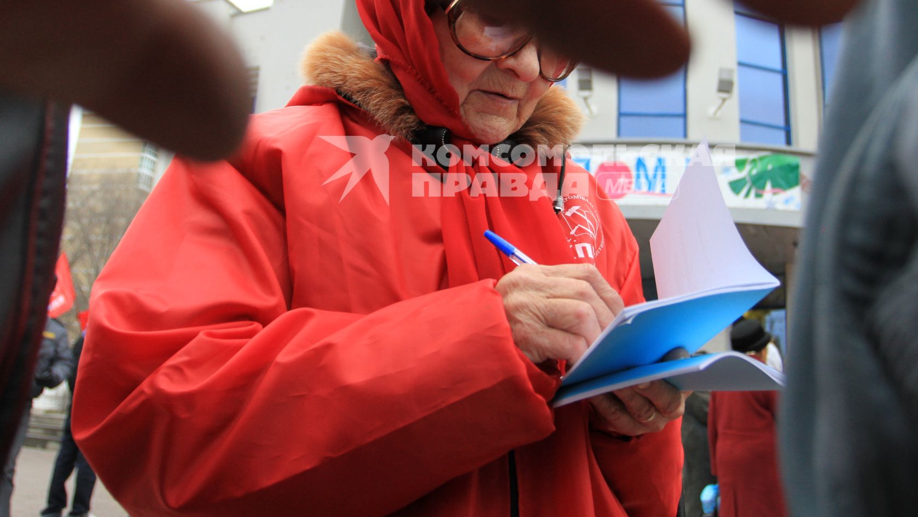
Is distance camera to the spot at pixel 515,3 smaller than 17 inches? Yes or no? Yes.
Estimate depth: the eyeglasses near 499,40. 74.5 centimeters.
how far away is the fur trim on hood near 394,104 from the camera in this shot 72.5 centimeters.
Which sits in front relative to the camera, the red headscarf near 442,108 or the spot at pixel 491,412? The spot at pixel 491,412.
